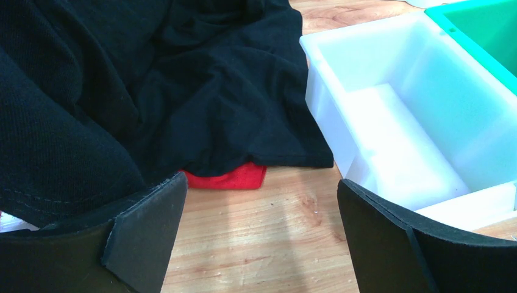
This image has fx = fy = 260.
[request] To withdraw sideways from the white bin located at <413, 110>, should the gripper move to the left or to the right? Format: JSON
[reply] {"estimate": "left"}
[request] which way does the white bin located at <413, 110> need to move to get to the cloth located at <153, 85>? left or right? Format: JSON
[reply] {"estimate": "left"}
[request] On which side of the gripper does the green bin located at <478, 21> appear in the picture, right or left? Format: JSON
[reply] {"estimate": "right"}
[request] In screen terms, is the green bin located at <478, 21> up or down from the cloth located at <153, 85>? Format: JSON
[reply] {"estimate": "up"}
